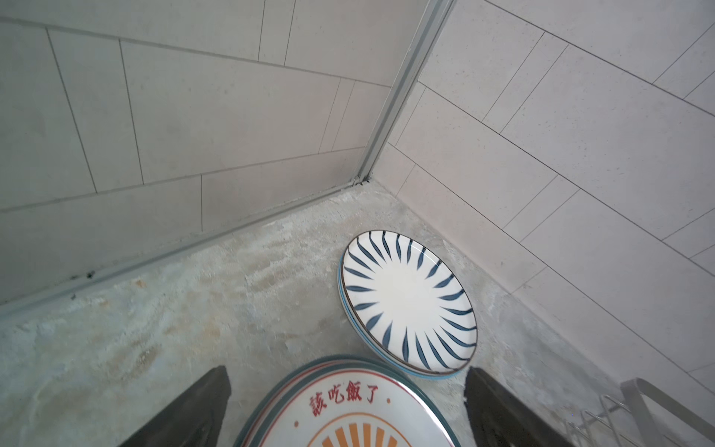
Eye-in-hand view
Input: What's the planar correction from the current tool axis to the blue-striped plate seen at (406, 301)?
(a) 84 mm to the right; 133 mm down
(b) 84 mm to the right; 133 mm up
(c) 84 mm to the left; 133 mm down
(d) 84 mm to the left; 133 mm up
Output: (a)
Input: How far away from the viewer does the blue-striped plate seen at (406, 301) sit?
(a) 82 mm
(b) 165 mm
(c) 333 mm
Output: (c)
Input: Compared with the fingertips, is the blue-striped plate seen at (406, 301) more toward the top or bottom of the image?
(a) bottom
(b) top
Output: (b)
